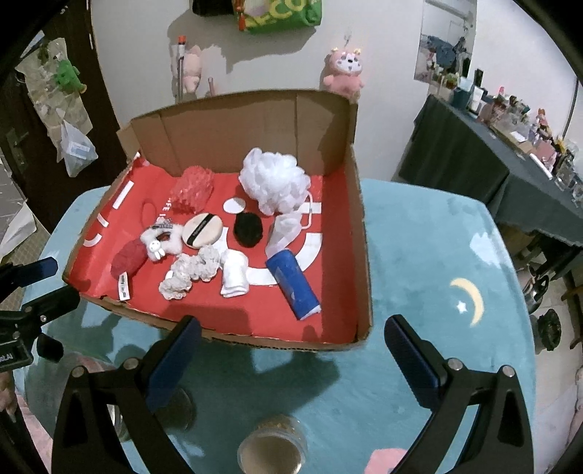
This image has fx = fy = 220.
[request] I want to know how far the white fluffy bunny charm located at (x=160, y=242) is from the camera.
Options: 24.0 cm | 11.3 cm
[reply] 24.0 cm
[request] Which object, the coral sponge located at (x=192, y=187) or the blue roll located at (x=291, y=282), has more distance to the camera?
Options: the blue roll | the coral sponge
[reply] the coral sponge
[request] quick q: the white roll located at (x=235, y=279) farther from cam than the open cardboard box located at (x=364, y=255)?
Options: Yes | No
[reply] Yes
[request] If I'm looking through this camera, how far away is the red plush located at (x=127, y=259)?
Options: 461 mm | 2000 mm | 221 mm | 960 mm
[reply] 221 mm
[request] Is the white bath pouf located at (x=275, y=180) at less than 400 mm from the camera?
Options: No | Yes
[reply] Yes
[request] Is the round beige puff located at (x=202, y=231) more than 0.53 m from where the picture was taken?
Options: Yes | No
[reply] No
